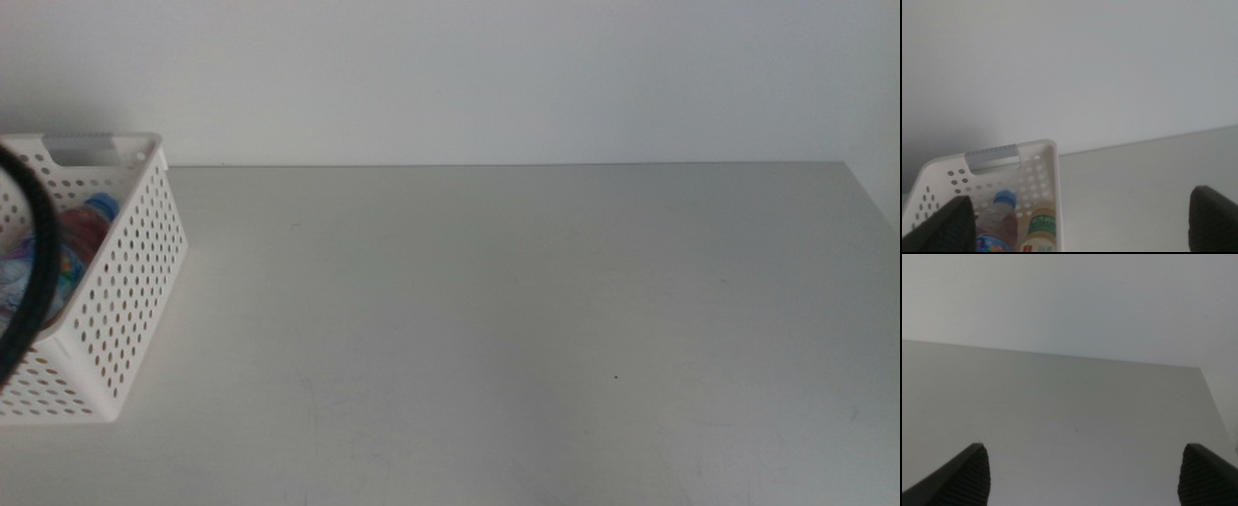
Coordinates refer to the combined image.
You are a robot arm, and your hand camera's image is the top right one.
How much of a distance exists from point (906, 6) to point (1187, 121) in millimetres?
499

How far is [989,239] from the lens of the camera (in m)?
0.424

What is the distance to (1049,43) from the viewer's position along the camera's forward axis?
550mm

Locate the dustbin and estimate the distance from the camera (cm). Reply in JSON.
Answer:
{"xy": [1049, 161], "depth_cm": 48.5}

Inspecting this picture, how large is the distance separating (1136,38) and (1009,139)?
0.291 meters

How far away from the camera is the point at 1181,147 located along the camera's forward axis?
0.636 meters

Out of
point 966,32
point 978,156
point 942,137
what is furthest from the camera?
point 942,137

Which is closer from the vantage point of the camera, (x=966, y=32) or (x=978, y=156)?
(x=978, y=156)

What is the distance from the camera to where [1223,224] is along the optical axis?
0.094 meters

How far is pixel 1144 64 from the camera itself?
0.581 m

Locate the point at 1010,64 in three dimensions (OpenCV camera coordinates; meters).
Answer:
(-0.095, -0.099, 0.566)

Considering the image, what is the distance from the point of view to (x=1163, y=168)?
599mm

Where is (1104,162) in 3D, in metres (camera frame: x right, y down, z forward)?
(0.063, 0.067, 0.643)

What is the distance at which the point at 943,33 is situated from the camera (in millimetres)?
531

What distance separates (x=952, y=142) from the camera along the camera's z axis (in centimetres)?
64.8

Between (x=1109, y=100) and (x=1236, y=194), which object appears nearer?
(x=1236, y=194)

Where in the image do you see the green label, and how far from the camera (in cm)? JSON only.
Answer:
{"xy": [1041, 223], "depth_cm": 45.6}

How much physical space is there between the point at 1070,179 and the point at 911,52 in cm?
32.8

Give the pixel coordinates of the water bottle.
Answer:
[1000, 206]

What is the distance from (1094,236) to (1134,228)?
0.195 ft
